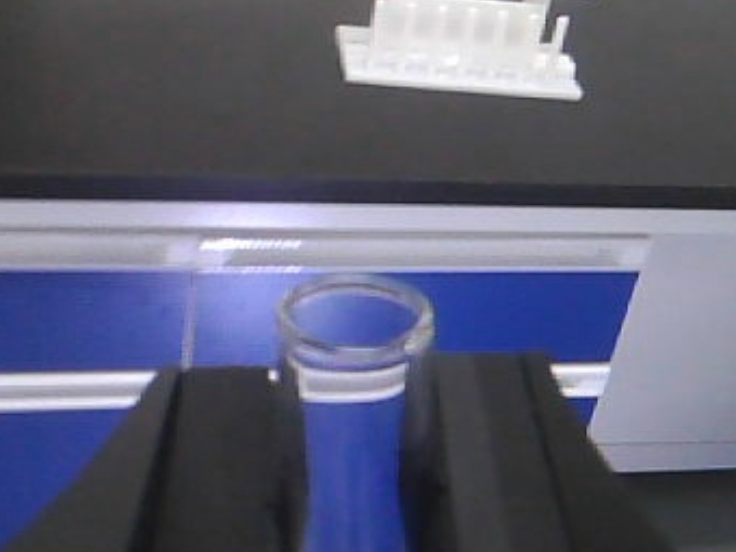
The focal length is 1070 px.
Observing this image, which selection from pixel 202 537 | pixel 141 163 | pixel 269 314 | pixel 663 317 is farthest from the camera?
pixel 663 317

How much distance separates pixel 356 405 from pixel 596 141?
0.835 meters

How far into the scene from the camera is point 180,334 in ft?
2.941

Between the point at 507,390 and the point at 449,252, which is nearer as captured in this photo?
the point at 507,390

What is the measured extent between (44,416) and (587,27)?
2.183ft

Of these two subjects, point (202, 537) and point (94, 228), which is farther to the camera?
point (94, 228)

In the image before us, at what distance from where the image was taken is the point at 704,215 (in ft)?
2.917

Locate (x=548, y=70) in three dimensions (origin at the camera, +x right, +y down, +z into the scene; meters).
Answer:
(0.168, -0.191, 0.981)

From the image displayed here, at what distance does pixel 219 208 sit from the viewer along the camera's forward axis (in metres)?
0.798

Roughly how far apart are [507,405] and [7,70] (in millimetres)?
826

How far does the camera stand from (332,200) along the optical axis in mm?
812

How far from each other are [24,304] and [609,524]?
80.5 cm

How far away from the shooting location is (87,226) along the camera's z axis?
0.792 metres

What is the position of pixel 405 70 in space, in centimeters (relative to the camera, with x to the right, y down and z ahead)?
(3.5, -18.5, 95.0)

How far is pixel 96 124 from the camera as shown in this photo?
80.7 centimetres

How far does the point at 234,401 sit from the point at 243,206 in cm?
69.4

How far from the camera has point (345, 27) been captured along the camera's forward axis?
102.7 centimetres

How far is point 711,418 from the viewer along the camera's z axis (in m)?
1.687

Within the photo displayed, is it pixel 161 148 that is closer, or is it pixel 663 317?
pixel 161 148

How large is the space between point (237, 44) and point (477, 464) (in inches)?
35.39

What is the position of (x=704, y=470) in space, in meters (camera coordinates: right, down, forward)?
(0.529, 0.304, 1.740)

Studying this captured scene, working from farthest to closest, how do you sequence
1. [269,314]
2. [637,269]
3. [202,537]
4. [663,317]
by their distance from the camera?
[663,317], [637,269], [269,314], [202,537]

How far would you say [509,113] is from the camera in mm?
925
